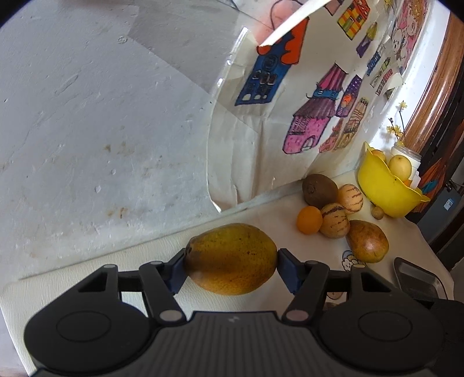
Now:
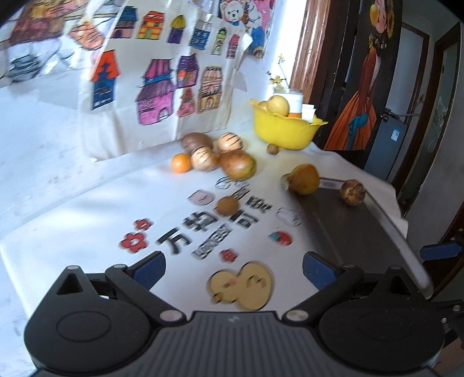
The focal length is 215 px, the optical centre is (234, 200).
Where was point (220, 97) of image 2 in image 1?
[353, 136]
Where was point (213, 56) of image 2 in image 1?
[370, 86]
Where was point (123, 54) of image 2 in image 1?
[314, 34]
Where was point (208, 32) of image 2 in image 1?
[379, 57]
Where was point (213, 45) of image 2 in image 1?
[375, 74]
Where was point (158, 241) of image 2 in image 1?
hidden
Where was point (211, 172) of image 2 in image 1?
[334, 239]
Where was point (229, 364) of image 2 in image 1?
on the gripper
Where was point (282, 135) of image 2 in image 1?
[388, 199]
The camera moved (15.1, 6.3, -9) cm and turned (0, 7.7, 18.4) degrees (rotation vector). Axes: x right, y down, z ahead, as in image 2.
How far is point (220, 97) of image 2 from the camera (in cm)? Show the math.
Match in image 1: (353, 136)
Lens distortion: too large to triangulate
Depth by eye ≈ 44.3 cm
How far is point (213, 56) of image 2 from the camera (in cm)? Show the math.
Match in image 1: (370, 86)
Lens distortion: too large to triangulate
Depth by eye ≈ 36.1 cm
